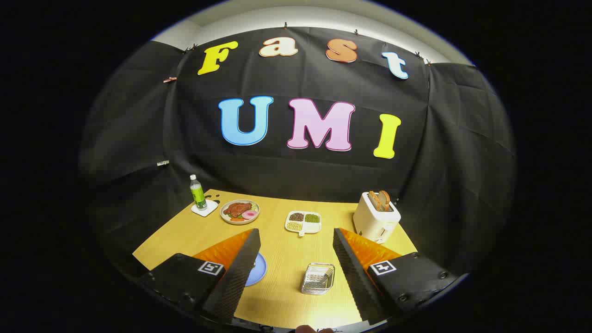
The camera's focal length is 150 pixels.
What distance is the blue plate at pixel (257,269) from the camera at, in cm? Spell it out. Thirty-seven centimetres
Which one is more in the foreground, the surface at (372,194) or the table at pixel (282,252)? The table at pixel (282,252)
Which is closer to where the photo was taken from, the surface at (304,253) or the surface at (230,131)? The surface at (304,253)
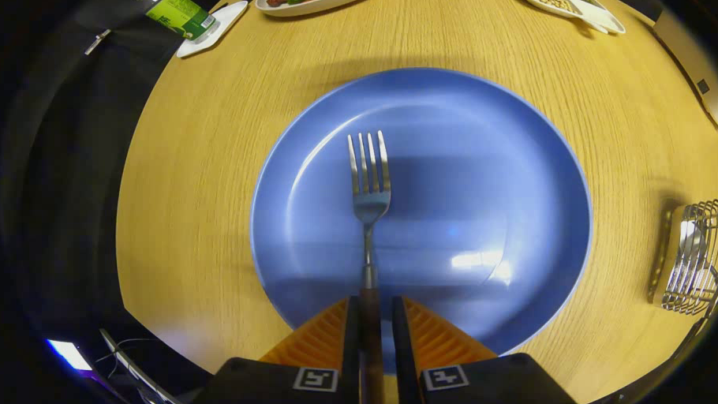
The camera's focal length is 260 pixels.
What distance is the surface at (277,207) from the camera at, in cm? Spell it out. Seventeen centimetres
Which is closer to where the photo was taken from, the surface at (442,169) or the surface at (431,331)? The surface at (431,331)
